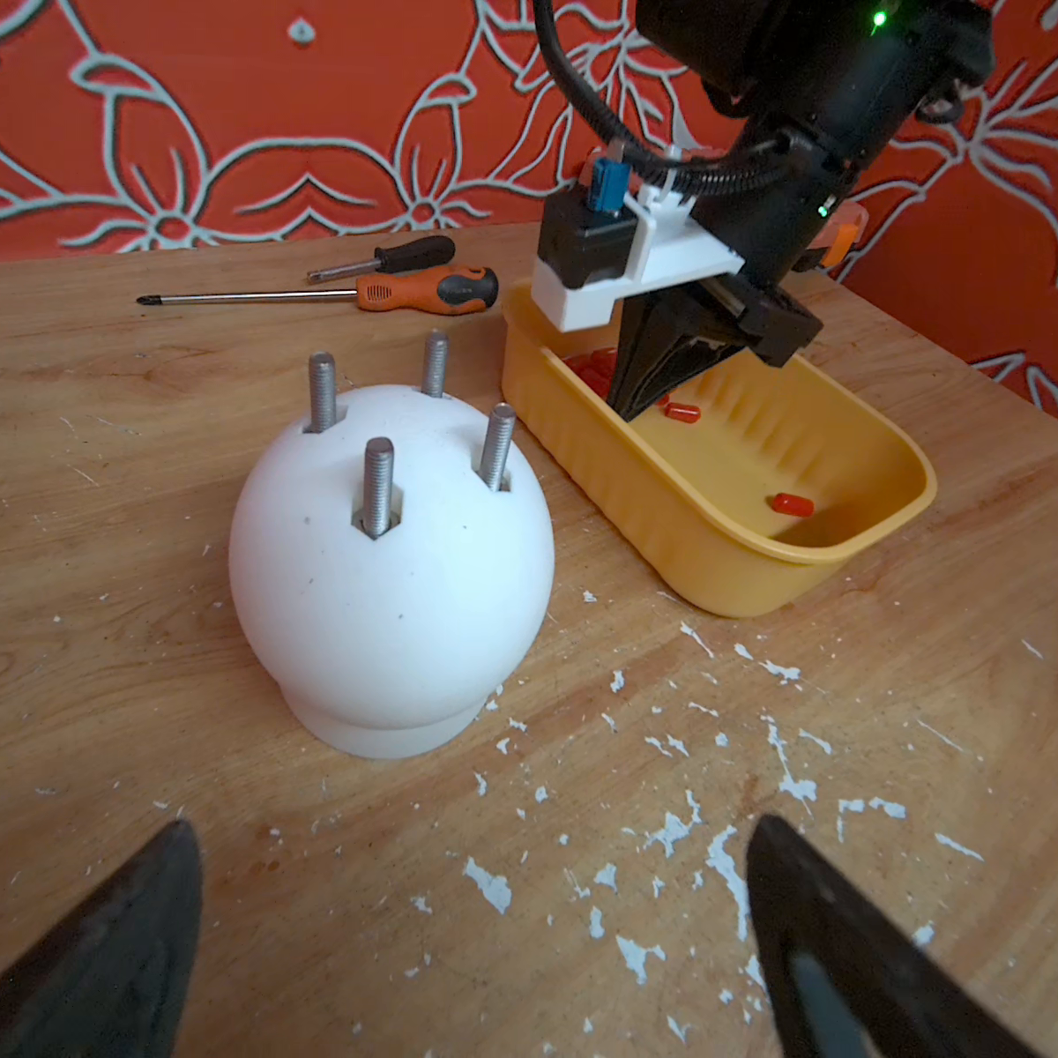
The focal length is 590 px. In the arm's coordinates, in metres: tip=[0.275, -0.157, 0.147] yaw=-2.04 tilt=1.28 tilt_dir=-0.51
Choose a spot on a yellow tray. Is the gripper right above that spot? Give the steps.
Yellow tray: pixel (804, 567)
Spot straight below the gripper: (409, 1005)
Offset right in the image: about 0.161 m
Offset up in the image: about 0.142 m
Image right, in the arm's axes = (cos(yaw), sin(yaw)) = (cos(-2.04), sin(-2.04)) = (-0.452, -0.892)
Image up, in the arm's axes = (-sin(yaw), cos(yaw)) = (0.892, -0.452)
Move = offset right * image right + offset up * image up = 0.161 * (-0.452, -0.892) + 0.142 * (0.892, -0.452) = (0.054, -0.208) m
Target = tip + move = (0.275, -0.157) + (0.054, -0.208) = (0.329, -0.365) m
Distance to move = sqrt(0.054^2 + (-0.208)^2) = 0.215 m
Lined up (within 0.02 m)? 0.215 >= 0.02, so no
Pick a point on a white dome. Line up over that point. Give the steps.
White dome: pixel (391, 587)
Spot straight below the gripper: (409, 1005)
Offset right in the image: about -0.019 m
Offset up in the image: about 0.075 m
Image right, in the arm's axes = (cos(yaw), sin(yaw)) = (cos(-2.04), sin(-2.04)) = (-0.452, -0.892)
Image up, in the arm's axes = (-sin(yaw), cos(yaw)) = (0.892, -0.452)
Move = offset right * image right + offset up * image up = -0.019 * (-0.452, -0.892) + 0.075 * (0.892, -0.452) = (0.075, -0.017) m
Target = tip + move = (0.275, -0.157) + (0.075, -0.017) = (0.350, -0.174) m
Distance to move = sqrt(0.075^2 + (-0.017)^2) = 0.077 m
Lined up already (within 0.02 m)? 0.077 >= 0.02, so no
